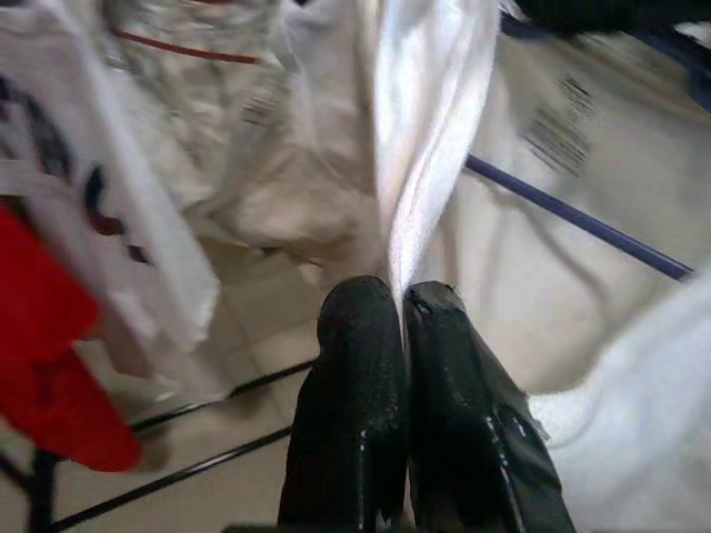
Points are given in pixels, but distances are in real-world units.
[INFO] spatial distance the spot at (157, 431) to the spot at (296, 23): 77.6 cm
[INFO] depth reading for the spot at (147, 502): 78.0 cm
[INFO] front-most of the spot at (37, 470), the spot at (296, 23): The spot at (296, 23)
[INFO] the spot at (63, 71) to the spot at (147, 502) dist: 71.4 cm
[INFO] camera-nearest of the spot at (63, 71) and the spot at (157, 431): The spot at (63, 71)
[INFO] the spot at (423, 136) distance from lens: 11.5 cm
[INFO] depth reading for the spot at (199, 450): 84.0 cm
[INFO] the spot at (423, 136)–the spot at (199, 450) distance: 87.6 cm
